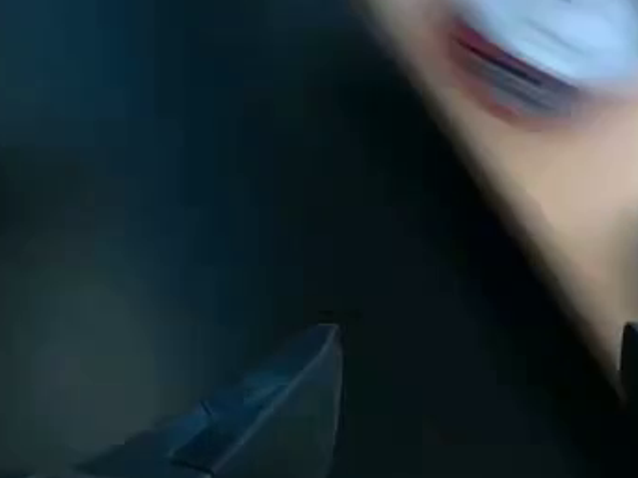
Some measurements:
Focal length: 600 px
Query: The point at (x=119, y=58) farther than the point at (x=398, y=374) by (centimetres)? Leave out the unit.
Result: 3.6
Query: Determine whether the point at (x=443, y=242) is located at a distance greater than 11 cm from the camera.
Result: yes
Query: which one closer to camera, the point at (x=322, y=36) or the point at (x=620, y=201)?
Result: point at (x=620, y=201)
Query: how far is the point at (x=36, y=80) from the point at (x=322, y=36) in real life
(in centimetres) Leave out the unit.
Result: 11.7
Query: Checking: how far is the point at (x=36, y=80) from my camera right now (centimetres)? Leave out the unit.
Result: 25.4
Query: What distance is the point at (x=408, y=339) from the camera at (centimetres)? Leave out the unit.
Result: 23.3
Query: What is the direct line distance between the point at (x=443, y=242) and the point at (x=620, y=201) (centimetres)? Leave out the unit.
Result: 7.4
